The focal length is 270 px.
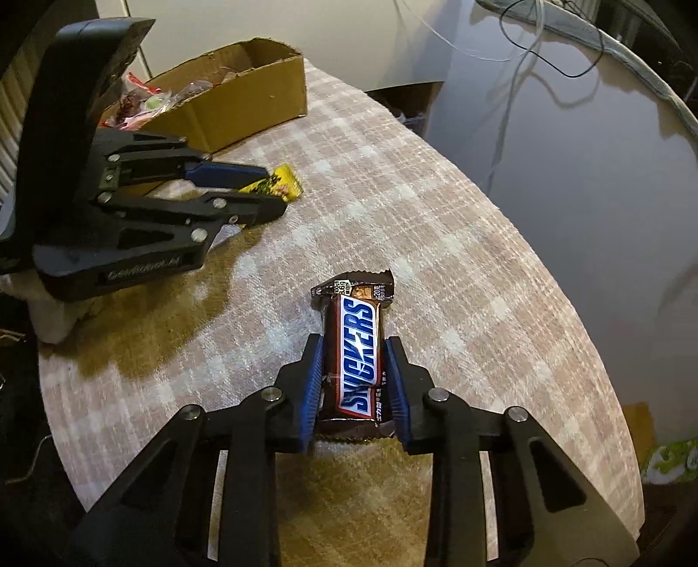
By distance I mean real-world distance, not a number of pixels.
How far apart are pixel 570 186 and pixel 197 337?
0.615 meters

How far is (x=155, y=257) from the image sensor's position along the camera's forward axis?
8.6 centimetres

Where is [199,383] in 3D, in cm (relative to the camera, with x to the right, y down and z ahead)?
(-8.2, 5.9, 12.1)

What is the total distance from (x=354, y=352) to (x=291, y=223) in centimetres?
9.3

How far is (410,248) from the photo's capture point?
15.6 cm

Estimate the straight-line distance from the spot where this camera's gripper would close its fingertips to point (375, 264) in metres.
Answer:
0.050

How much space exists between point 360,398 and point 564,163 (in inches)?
22.15

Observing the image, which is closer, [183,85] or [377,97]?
[183,85]

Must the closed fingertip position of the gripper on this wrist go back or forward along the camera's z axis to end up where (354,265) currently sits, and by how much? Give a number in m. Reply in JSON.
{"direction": "forward", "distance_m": 0.023}

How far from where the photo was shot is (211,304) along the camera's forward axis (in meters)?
0.141

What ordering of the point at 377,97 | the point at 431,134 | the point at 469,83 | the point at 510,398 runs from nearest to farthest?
the point at 510,398, the point at 469,83, the point at 377,97, the point at 431,134

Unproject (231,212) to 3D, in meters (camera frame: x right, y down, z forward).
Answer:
(-0.063, -0.033, 0.129)

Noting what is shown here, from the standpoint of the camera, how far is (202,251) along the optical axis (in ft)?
0.344

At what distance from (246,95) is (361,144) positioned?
10.4cm

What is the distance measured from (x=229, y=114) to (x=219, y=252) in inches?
4.63

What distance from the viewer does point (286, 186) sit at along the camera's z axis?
166 mm

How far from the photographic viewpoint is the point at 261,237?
0.161 meters

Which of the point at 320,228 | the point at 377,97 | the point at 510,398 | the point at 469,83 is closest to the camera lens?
the point at 510,398

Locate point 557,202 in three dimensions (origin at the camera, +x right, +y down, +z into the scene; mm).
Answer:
(433, -153, 428)

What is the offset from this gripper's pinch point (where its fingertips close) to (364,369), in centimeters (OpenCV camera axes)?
(0.4, 0.3, -2.1)

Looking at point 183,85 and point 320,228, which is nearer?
point 320,228

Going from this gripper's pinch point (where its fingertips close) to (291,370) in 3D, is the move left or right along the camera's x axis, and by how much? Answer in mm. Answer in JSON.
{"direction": "left", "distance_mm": 23}

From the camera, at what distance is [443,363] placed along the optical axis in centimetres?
12.7

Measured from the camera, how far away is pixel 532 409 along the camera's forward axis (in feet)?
0.368

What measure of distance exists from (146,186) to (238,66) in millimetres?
216

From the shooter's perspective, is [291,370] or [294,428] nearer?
[294,428]

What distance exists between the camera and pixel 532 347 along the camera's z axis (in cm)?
12.8
